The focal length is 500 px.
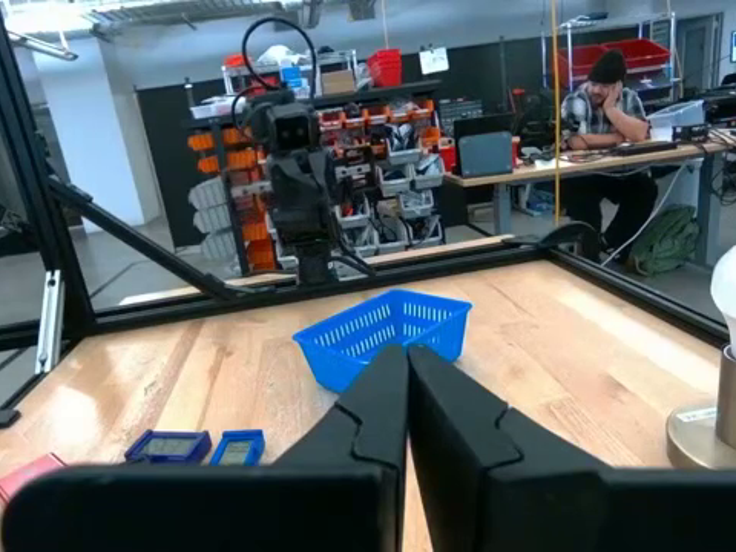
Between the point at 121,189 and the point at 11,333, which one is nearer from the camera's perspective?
the point at 11,333

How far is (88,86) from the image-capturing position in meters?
4.153

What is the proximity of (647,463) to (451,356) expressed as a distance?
0.649 ft

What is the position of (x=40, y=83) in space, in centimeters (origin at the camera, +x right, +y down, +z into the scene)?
(-276.3, -162.2, 410.8)

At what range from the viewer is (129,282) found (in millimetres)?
3450

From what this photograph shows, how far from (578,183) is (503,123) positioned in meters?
0.704

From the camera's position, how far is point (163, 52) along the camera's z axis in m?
4.137

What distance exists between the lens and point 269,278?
2.686 feet

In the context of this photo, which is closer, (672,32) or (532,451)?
(532,451)

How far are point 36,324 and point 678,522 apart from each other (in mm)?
875

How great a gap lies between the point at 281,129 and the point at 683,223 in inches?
106.47

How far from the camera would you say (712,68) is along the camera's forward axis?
3.849 metres

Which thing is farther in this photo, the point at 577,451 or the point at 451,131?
the point at 451,131

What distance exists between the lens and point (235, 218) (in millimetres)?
2542

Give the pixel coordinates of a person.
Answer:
[614,92]

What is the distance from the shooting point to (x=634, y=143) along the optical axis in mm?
2486

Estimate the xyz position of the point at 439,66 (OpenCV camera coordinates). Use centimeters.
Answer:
(50.7, -149.4, 357.4)

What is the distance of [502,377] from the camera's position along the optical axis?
0.470 meters
